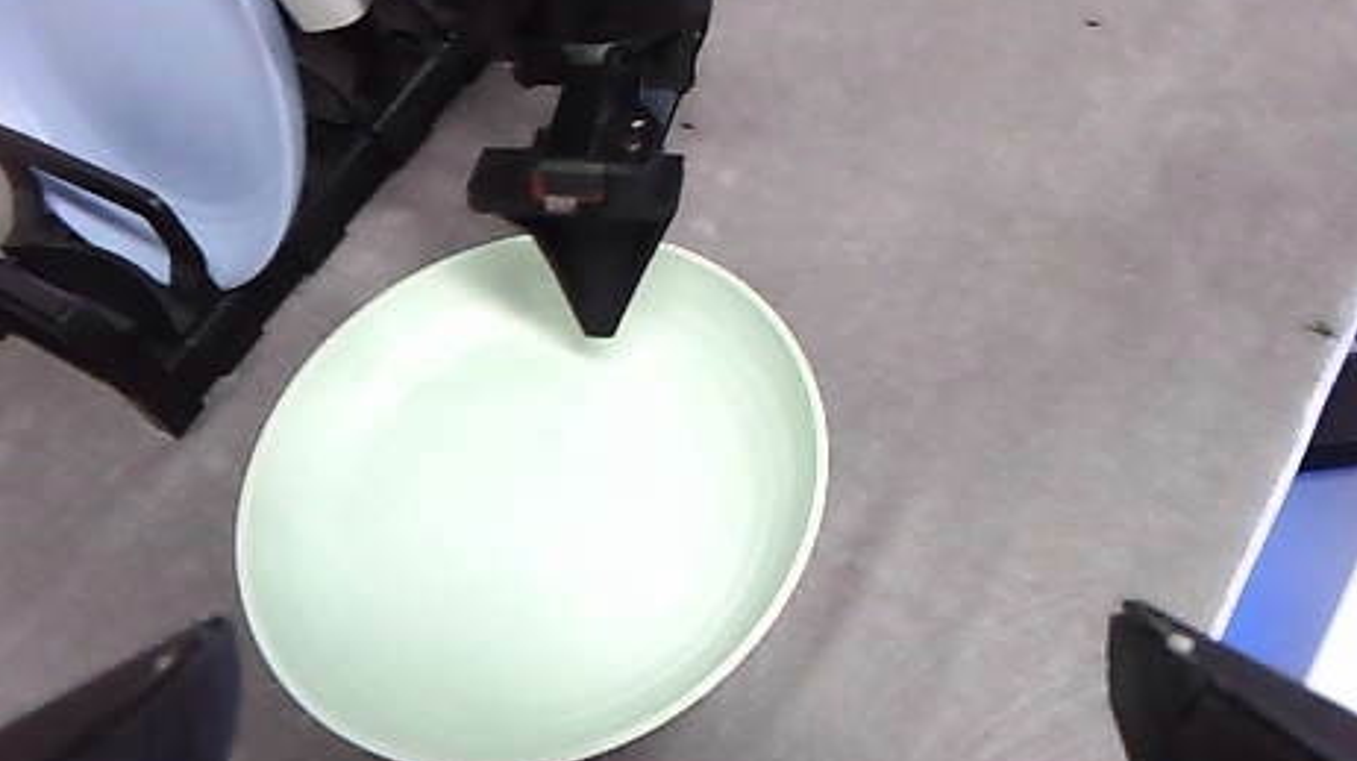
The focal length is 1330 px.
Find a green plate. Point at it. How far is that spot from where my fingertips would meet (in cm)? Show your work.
Where the fingertips would meet: at (688, 704), depth ≈ 12.3 cm
Green plate: at (521, 530), depth ≈ 45.7 cm
Forward = object depth - fingertip depth = 45.7 - 12.3 = 33.4 cm
Right of the fingertips ≈ -5.5 cm
Down from the fingertips ≈ 2.1 cm
Total distance = √(forward² + right² + down²) = √(33.4² + (-5.5)² + 2.1²) = 33.9 cm
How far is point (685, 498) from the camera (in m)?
0.45
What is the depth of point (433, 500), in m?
0.47
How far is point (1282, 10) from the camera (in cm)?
51.2
